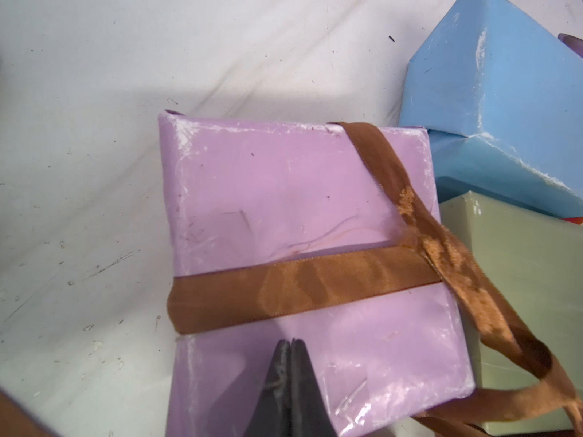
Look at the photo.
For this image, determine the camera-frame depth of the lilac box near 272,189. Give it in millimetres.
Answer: 106
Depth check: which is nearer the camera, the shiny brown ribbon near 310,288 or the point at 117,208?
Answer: shiny brown ribbon near 310,288
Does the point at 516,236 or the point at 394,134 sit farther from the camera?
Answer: point at 516,236
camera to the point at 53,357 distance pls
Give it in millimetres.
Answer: 138
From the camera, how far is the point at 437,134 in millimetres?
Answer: 177
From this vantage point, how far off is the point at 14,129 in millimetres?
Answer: 150
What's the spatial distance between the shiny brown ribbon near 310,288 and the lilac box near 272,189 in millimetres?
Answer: 42
